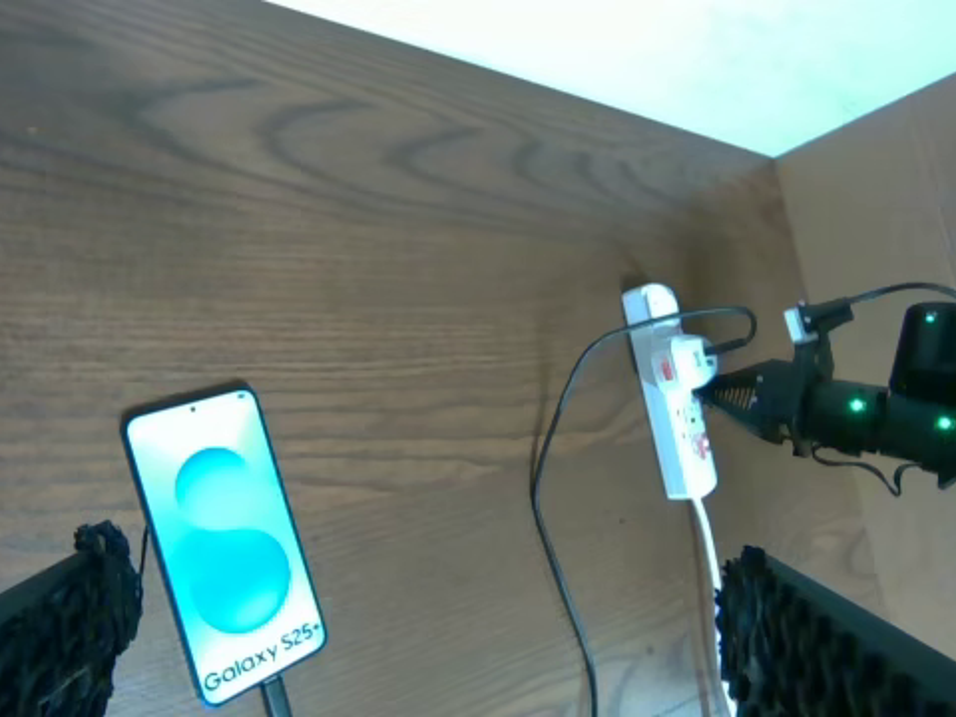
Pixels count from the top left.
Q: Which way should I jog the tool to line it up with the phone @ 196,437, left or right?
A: left
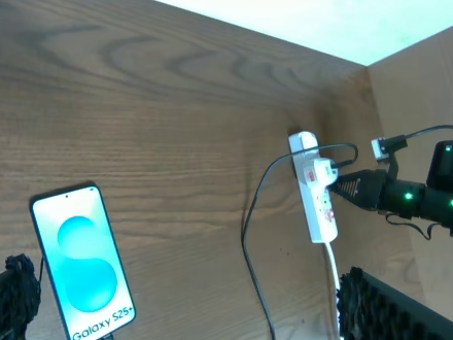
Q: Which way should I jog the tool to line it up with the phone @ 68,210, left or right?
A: left
